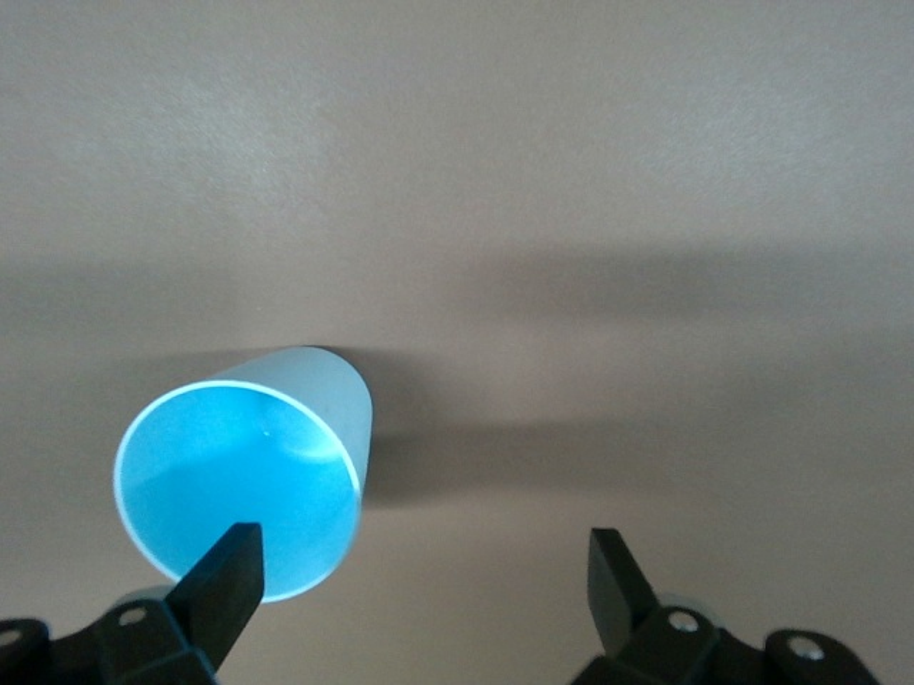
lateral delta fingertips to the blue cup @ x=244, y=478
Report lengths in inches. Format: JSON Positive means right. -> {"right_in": -3.1}
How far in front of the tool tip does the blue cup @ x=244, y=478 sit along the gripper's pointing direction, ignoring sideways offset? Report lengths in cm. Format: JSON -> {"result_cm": 6.3}
